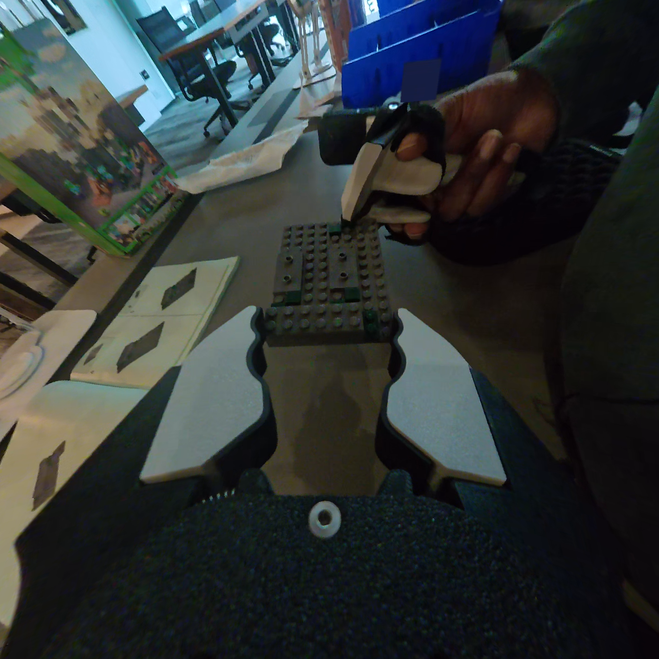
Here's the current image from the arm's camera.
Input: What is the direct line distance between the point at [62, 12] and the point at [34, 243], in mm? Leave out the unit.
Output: 3329
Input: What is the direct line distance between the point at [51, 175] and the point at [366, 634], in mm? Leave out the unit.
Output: 621
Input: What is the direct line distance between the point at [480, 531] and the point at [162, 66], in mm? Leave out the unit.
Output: 7410
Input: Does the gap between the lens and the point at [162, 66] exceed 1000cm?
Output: no
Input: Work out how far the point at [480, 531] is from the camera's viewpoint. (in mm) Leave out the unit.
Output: 48
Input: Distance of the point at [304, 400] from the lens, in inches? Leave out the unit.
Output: 9
